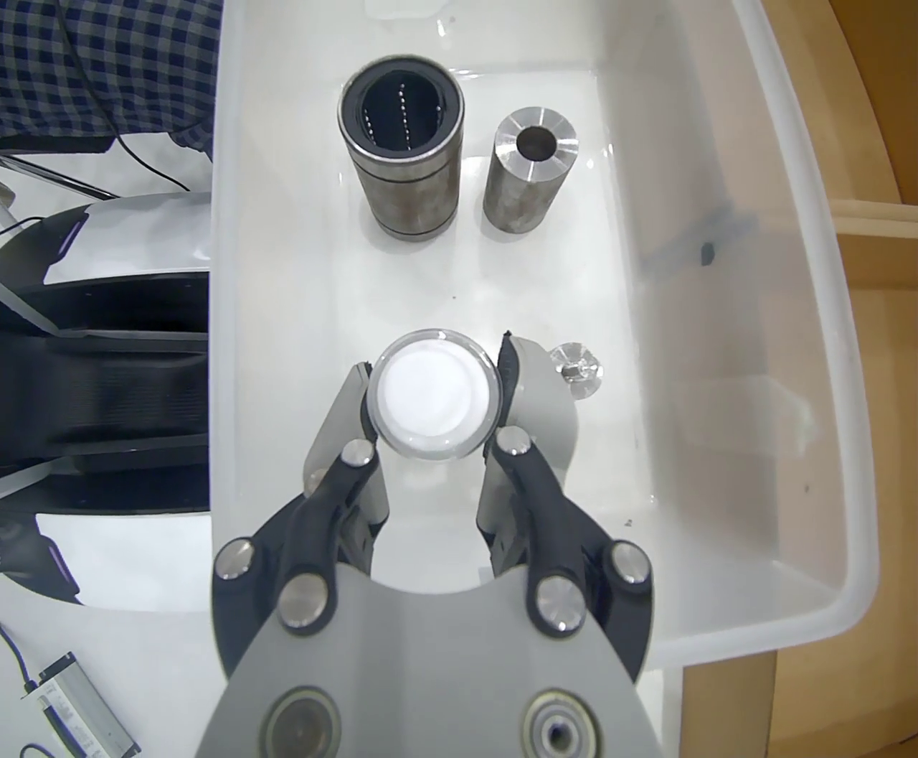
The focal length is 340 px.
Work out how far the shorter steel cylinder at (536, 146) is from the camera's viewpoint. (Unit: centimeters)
15.8 cm

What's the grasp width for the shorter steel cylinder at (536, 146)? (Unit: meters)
0.035 m

